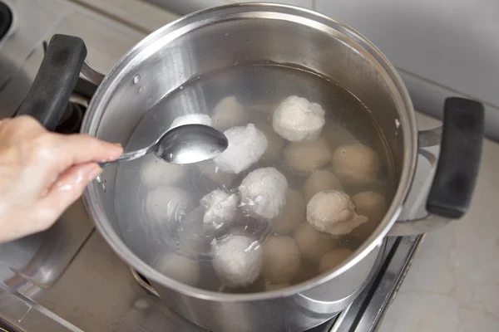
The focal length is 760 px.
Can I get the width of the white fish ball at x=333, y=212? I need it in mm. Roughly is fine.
Close to 37 millimeters.
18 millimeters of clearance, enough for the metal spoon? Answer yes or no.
no
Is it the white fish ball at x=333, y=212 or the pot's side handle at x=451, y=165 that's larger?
The pot's side handle comes out bigger.
